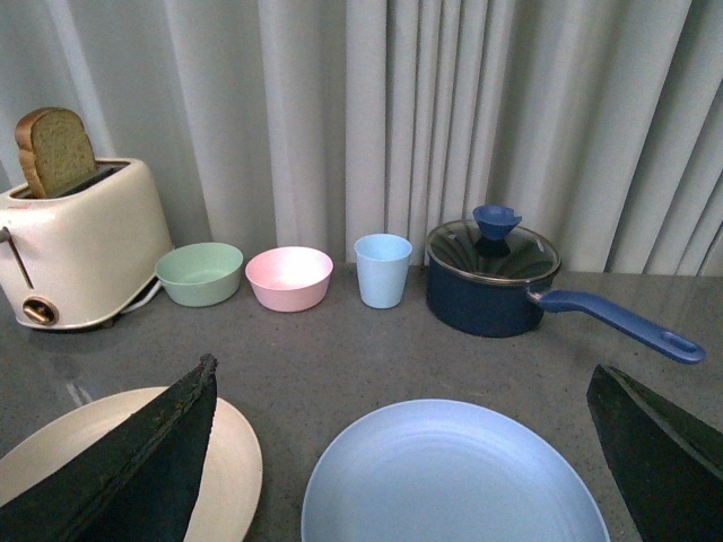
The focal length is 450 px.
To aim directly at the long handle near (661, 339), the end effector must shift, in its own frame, down.
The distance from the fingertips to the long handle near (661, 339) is 41.2 cm.
